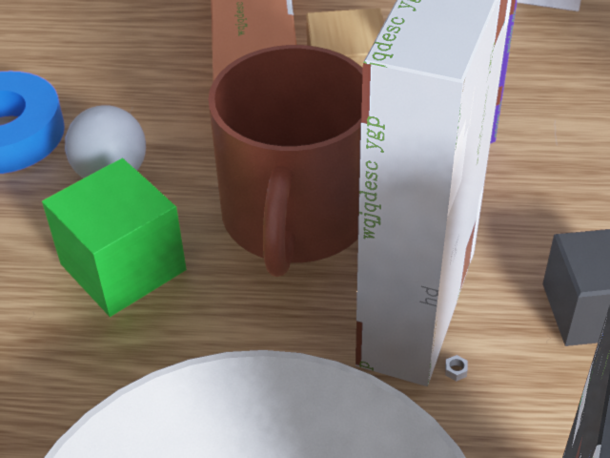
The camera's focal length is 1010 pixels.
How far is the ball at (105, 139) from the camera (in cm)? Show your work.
Physical span ≈ 4.1 cm
Edges: (65, 145), (143, 134)
Span in pixels = √((143 − 65)² + (145 − 134)²) = 79 px
Depth = focal length × physical span ÷ span in pixels = 1010 × 4.1 ÷ 79 = 52.4 cm
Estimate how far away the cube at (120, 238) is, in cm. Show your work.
Physical span ≈ 6.4 cm
Edges: (83, 178), (152, 291)
Span in pixels = √((152 − 83)² + (291 − 178)²) = 132 px
Depth = focal length × physical span ÷ span in pixels = 1010 × 6.4 ÷ 132 = 49.0 cm
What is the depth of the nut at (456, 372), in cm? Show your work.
Physical span ≈ 1.2 cm
Edges: (456, 356), (456, 381)
Span in pixels = 381 − 356 = 25 px
Depth = focal length × physical span ÷ span in pixels = 1010 × 1.2 ÷ 25 = 48.5 cm
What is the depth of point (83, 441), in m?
0.386
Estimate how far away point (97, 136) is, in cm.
52.0
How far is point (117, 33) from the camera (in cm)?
64.9
